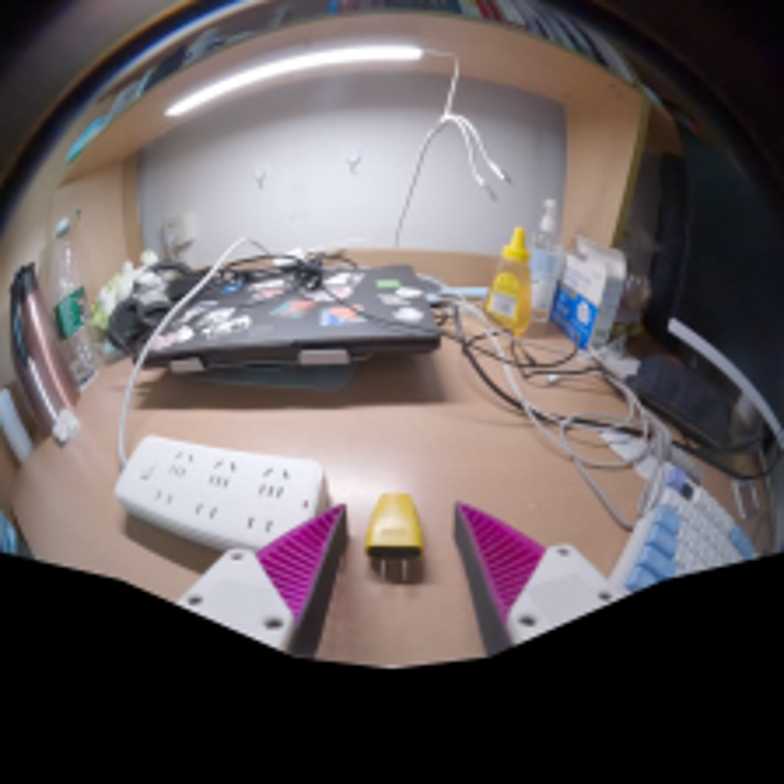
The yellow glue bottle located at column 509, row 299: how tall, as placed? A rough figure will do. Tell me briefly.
I'd say 11 cm.
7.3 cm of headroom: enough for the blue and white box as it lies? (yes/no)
No
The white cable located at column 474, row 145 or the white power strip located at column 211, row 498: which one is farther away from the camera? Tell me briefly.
The white cable, I'd say.
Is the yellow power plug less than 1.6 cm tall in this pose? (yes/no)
No
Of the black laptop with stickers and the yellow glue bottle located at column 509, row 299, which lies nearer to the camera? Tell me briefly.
That would be the black laptop with stickers.
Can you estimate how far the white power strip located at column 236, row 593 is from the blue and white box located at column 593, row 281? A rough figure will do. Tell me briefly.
approx 47 cm
